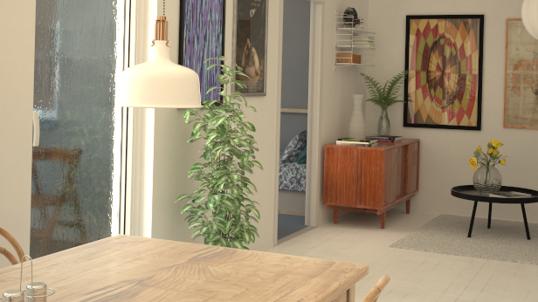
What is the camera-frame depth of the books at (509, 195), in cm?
645.6
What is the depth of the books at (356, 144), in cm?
687.6
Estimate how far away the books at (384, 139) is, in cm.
743.9
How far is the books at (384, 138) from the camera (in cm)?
743.9
